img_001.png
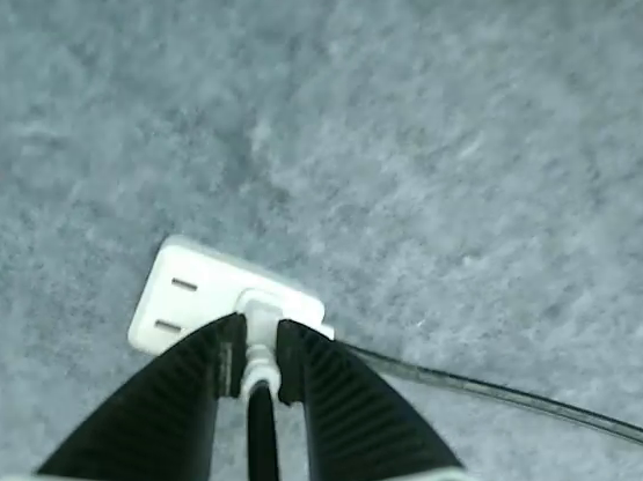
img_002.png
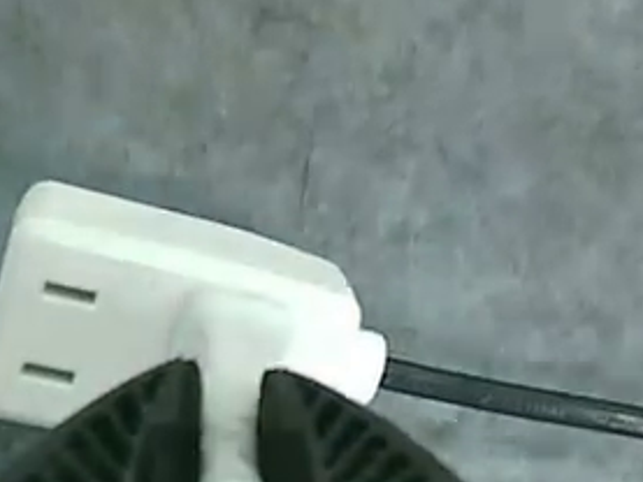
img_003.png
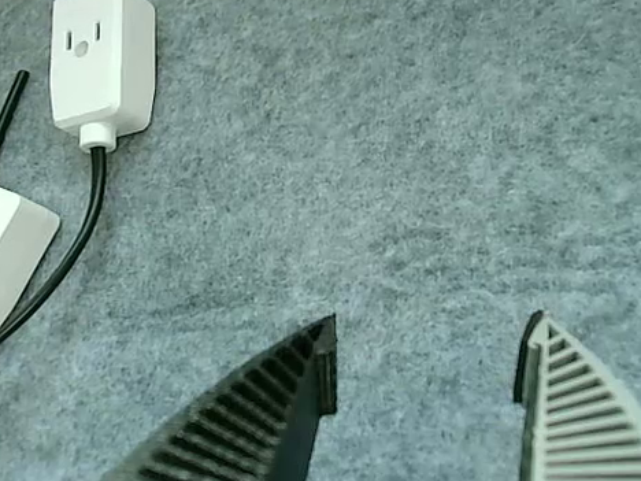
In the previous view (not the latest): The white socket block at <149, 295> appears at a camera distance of 15.8 cm.
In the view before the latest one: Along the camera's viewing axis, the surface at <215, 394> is 13.8 cm out.
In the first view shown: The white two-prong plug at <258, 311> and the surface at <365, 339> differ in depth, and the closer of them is the white two-prong plug at <258, 311>.
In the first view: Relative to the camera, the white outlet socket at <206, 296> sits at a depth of 16.6 cm.
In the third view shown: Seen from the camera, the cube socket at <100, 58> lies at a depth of 20.0 cm.
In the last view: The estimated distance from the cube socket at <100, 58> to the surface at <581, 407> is 17.3 cm.
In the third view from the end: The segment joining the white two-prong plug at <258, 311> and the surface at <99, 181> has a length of 6.6 cm.
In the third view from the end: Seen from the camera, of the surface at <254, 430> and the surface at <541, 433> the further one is the surface at <541, 433>.
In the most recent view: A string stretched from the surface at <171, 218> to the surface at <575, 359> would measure 12.6 cm.
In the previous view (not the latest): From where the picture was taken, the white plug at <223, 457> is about 12.6 cm away.
